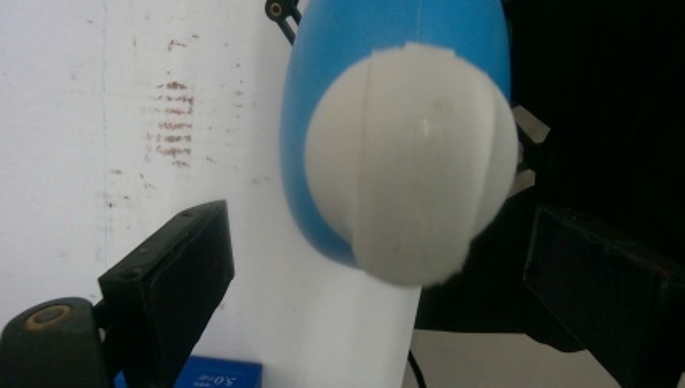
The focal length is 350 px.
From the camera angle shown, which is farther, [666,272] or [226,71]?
[226,71]

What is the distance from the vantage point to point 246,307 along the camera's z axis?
326 mm

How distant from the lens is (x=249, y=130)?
0.963 feet

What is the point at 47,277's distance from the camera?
1.031ft

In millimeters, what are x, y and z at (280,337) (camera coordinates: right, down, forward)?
(-59, 136, 335)

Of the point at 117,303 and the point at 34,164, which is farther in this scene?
the point at 34,164

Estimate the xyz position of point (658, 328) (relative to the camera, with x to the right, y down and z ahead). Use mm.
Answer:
(55, 24, 61)

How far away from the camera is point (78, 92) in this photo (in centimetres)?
28.5

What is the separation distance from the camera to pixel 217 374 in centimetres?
32.7

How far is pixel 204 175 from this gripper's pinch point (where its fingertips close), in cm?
22.8

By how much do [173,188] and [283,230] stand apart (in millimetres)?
101

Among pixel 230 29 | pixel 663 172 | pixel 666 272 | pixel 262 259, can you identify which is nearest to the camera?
pixel 666 272

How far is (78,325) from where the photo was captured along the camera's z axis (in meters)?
0.055

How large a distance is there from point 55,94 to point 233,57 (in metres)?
0.150

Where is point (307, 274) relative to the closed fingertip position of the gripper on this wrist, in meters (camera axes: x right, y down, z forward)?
(-0.041, 0.065, 0.207)

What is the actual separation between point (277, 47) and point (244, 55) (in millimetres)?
27

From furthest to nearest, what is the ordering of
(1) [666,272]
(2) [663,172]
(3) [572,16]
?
1. (3) [572,16]
2. (2) [663,172]
3. (1) [666,272]

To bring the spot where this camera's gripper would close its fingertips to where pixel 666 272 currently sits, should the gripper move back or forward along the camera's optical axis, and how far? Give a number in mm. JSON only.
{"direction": "back", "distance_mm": 54}

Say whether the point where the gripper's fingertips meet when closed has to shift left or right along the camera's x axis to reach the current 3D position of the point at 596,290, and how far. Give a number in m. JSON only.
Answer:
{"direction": "right", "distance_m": 0.044}

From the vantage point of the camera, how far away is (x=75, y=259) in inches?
12.29

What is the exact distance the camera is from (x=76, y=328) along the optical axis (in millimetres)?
55

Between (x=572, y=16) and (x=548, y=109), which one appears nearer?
(x=572, y=16)

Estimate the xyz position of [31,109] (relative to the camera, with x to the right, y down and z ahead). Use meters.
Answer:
(-0.256, -0.070, 0.287)

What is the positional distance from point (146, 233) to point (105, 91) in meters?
0.123

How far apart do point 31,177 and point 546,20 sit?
0.560 metres

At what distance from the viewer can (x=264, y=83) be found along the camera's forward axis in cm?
28.7
